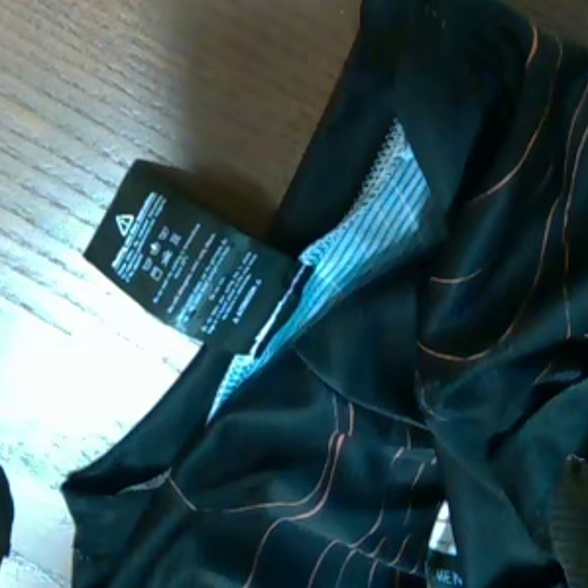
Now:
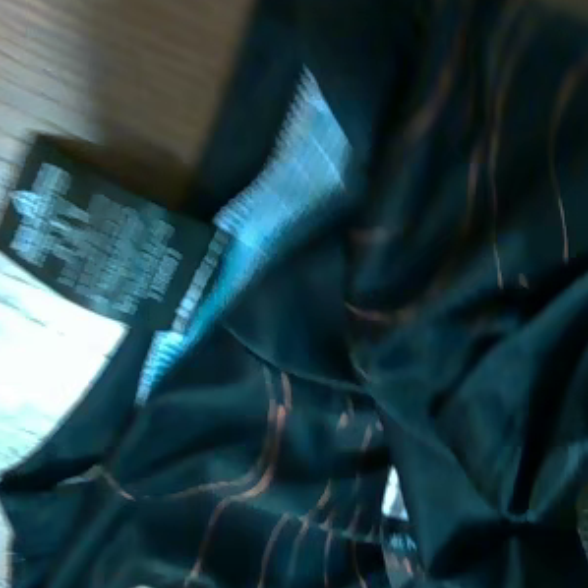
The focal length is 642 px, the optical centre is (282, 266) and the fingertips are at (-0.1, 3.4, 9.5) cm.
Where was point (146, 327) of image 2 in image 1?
[222, 348]
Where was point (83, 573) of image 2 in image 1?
[144, 576]
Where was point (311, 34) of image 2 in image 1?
[405, 90]
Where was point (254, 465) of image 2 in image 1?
[313, 488]
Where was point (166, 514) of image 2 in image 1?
[223, 528]
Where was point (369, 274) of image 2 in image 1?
[442, 317]
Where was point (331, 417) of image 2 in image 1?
[388, 449]
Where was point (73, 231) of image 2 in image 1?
[167, 254]
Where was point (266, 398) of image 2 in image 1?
[331, 425]
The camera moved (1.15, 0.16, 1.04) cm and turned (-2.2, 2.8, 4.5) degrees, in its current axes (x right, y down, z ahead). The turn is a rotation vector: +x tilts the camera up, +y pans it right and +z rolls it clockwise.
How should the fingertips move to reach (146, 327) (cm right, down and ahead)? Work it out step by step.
Same point in image 1: (222, 348)
Lens distortion: small
Corrected for the turn = (222, 348) rotated by (2.2, -2.8, -4.5) degrees = (196, 329)
Disparity in x = 196 - 146 = 50 px
Pixels from centre = 196 - 282 = -86 px
Depth = (focal length · move right - pixels from centre · move ahead) / disparity = (642 · 1.15 - (-86) · 1.04) / 50 = (738.3 - (-89.44)) / 50 = 827.74 / 50 = 16.6 cm
Right of the camera = (x - centre x) · depth / focal length = (146 - 282) · 16.6 / 642 = -3.5 cm
Down from the camera = (y - centre y) · depth / focal length = (327 - 266) · 16.6 / 642 = 1.6 cm
Offset = (right, down, depth) - fingertips = (-3.5, 1.6, 16.6) - (-0.1, 3.4, 9.5) = (-3.4, -1.8, 7.1) cm
Between the fingers? no
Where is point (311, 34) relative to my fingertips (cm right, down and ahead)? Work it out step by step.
Same point in image 1: (405, 90)
Lens distortion: small
Corrected for the turn = (405, 90) rotated by (2.2, -2.8, -4.5) degrees = (359, 57)
Disparity in x = 359 - 311 = 48 px
Pixels from centre = 359 - 282 = 77 px
Depth = (focal length · move right - pixels from centre · move ahead) / disparity = (642 · 1.15 - 77 · 1.04) / 48 = (738.3 - 80.08) / 48 = 658.22 / 48 = 13.7 cm
Right of the camera = (x - centre x) · depth / focal length = (311 - 282) · 13.7 / 642 = 0.6 cm
Down from the camera = (y - centre y) · depth / focal length = (34 - 266) · 13.7 / 642 = -5.0 cm
Offset = (right, down, depth) - fingertips = (0.6, -5.0, 13.7) - (-0.1, 3.4, 9.5) = (0.7, -8.4, 4.2) cm
Between the fingers? no
